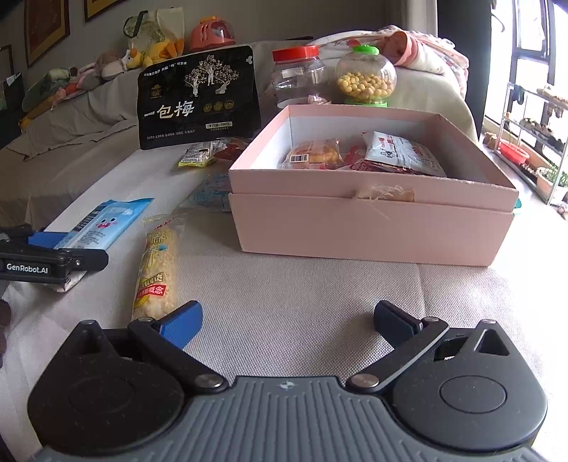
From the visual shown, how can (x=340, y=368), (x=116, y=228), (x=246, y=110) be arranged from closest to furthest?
(x=340, y=368), (x=116, y=228), (x=246, y=110)

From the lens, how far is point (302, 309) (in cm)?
16.2

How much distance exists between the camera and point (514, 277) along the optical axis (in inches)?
5.99

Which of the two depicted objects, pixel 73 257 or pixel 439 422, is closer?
pixel 439 422

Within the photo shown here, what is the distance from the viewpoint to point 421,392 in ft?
0.158

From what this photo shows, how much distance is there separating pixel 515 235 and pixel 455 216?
12.5cm

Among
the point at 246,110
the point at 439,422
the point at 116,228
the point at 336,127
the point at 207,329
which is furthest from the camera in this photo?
the point at 246,110

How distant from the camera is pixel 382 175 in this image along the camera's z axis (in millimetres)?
142

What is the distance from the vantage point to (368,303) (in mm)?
159

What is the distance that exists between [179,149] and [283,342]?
39.0 centimetres

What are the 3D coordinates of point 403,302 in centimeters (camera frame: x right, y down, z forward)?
(7.4, 4.0, 15.5)

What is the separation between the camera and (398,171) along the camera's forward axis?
222mm

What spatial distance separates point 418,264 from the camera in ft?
0.582

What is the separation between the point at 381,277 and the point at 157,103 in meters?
0.472

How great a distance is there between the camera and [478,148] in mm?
174

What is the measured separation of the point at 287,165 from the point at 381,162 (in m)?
0.098

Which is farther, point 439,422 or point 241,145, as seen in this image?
point 241,145

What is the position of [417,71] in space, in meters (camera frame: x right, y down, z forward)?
(0.210, -0.272, 0.328)

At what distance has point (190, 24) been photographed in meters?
0.908

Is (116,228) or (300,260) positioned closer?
(300,260)

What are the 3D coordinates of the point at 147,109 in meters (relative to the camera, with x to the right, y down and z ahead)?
(-0.266, -0.247, 0.409)

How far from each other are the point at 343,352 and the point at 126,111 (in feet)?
4.605

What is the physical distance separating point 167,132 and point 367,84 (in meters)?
0.347
